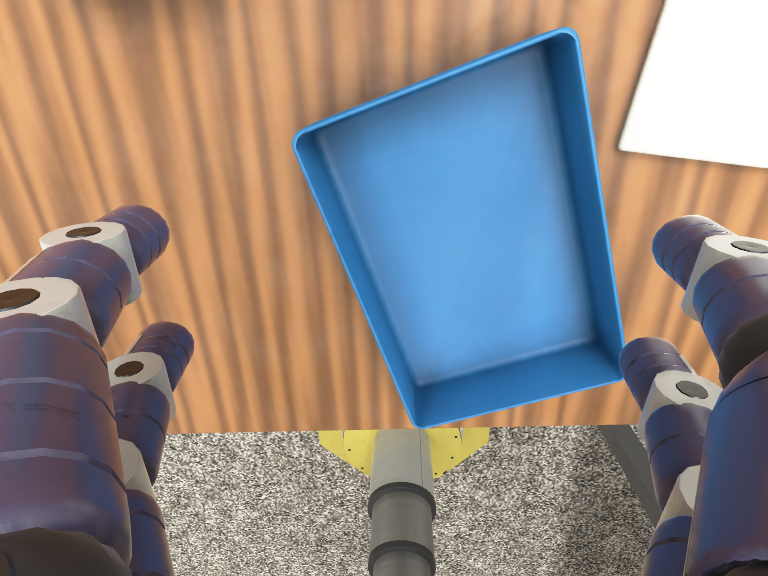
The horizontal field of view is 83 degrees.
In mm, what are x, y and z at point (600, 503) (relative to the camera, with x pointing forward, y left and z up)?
(1606, -796, -792)

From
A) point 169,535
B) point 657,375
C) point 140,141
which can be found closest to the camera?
point 657,375

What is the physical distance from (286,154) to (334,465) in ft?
4.737

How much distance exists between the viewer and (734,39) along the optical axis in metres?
0.288

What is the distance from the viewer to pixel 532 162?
1.089ft

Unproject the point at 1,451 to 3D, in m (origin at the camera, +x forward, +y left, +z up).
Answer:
(0.062, 0.054, -0.023)

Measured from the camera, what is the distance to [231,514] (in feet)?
5.617

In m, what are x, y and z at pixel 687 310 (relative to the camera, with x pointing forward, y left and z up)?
(0.155, -0.107, -0.008)

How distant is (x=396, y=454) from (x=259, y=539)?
100.3cm

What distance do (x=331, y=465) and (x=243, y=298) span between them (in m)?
1.336

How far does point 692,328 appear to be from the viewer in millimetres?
392

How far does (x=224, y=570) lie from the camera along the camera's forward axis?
187.3 cm

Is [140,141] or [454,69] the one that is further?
[140,141]

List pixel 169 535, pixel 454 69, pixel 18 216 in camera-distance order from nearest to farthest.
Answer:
pixel 454 69 → pixel 18 216 → pixel 169 535

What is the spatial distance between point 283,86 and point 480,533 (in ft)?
5.999

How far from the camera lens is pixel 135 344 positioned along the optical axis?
0.199m

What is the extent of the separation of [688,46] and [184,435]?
168.3cm

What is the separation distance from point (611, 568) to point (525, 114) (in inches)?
82.21

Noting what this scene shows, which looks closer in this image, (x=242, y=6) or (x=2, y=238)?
(x=242, y=6)

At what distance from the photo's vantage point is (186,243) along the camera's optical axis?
375mm

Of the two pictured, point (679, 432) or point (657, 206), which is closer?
point (679, 432)

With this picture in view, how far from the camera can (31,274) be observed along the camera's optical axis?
119mm

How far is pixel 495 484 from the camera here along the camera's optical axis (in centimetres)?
158.4
